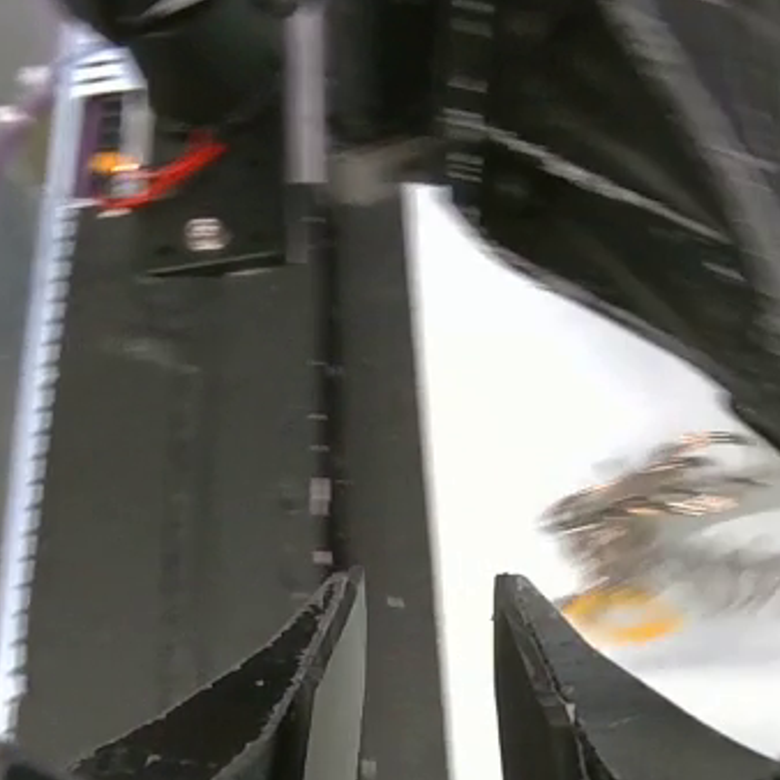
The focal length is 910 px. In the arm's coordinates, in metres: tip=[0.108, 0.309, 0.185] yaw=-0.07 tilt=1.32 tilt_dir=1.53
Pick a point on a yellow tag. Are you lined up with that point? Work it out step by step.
Yellow tag: at (651, 621)
Spot straight below the gripper: (503, 749)
Offset right in the picture ≈ 0.053 m
Offset up in the picture ≈ 0.042 m
Picture right, in the arm's axes = (cos(yaw), sin(yaw)) = (cos(-0.07), sin(-0.07)) = (0.998, -0.070)
Picture up, in the arm's axes = (-sin(yaw), cos(yaw)) = (0.070, 0.998)
Move = offset right × picture right + offset up × picture up = 0.053 × (0.998, -0.070) + 0.042 × (0.070, 0.998) = (0.056, 0.038) m
New position = tip + move = (0.108, 0.309) + (0.056, 0.038) = (0.164, 0.347) m
Distance to move = √(0.056² + 0.038²) = 0.068 m
Lined up (within 0.02 m)? 0.068 ≥ 0.02, so no
